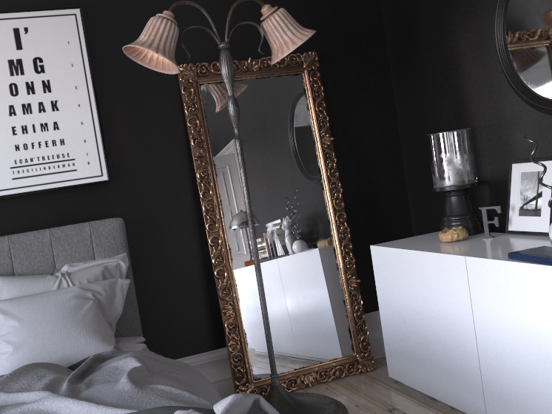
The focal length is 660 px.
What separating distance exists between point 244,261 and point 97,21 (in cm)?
176

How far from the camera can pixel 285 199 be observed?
4354 mm

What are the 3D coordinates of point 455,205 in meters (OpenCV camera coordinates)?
(1.06, -0.01, 3.94)

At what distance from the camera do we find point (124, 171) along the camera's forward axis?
407 cm

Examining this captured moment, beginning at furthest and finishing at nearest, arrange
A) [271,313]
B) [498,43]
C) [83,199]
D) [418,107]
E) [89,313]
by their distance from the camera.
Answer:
[418,107] → [271,313] → [83,199] → [498,43] → [89,313]

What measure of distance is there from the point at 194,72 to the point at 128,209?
0.97 m

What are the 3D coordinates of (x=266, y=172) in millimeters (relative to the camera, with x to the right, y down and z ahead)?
(-67, -226, 4322)

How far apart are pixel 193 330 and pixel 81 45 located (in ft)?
6.29

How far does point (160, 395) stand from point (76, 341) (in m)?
0.93

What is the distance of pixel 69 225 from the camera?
3.83 metres

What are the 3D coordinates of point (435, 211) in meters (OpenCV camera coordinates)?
(1.09, 0.03, 4.54)

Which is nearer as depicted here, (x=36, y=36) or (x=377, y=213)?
(x=36, y=36)

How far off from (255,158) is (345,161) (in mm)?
707

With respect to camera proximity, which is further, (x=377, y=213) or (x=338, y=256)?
(x=377, y=213)

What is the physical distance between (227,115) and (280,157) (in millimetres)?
447

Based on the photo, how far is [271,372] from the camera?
12.2 ft

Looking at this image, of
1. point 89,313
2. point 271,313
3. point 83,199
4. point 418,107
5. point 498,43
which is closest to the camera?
point 89,313

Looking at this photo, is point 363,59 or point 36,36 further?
point 363,59

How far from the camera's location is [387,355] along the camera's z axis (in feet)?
13.5

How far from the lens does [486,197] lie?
4.03 metres

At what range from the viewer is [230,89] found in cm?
362

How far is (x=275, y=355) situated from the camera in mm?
4240

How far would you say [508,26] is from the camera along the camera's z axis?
11.8 ft
